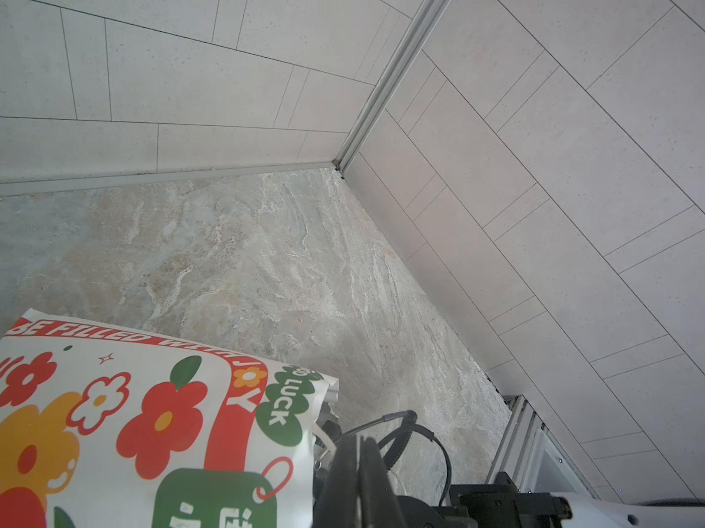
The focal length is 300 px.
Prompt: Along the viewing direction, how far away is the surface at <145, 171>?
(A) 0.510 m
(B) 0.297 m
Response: A

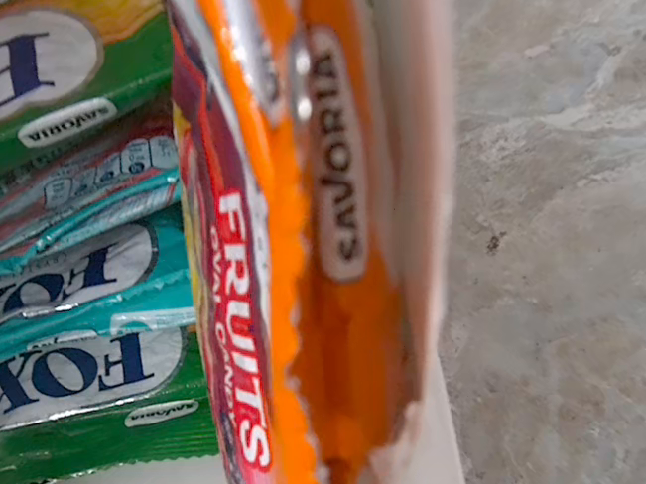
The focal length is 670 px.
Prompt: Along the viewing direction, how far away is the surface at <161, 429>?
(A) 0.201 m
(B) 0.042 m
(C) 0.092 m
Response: A

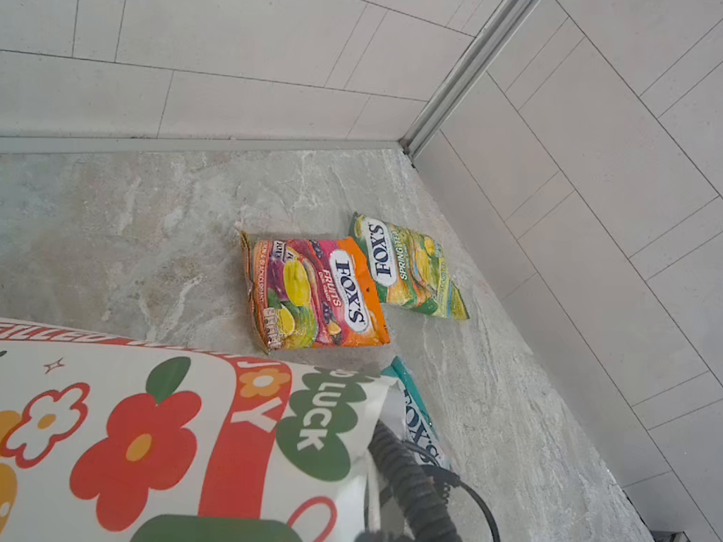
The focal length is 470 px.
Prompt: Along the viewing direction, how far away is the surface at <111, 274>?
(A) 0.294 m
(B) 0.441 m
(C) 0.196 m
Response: B

